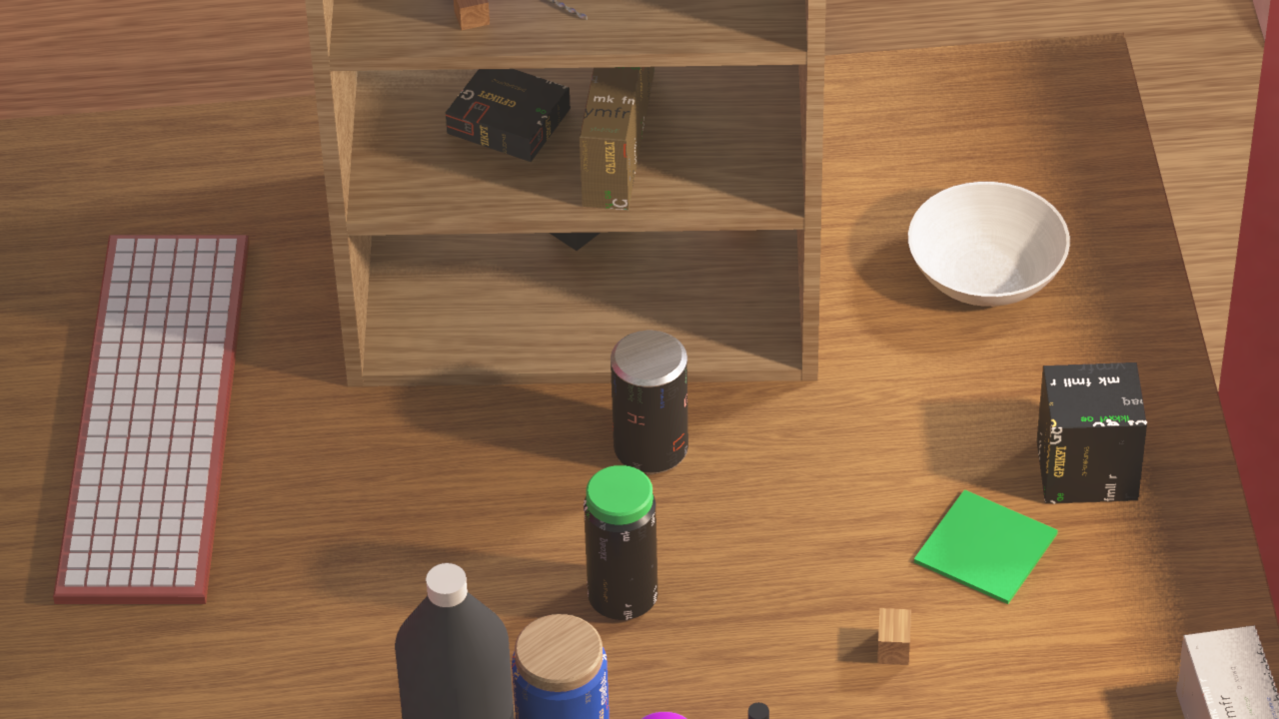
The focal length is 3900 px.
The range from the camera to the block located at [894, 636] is 3.26 meters.
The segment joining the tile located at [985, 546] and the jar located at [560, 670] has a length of 0.46 meters.
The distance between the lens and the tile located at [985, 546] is 3.35 meters.
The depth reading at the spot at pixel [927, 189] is 3.66 meters.
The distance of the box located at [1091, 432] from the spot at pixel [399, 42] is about 0.68 meters.
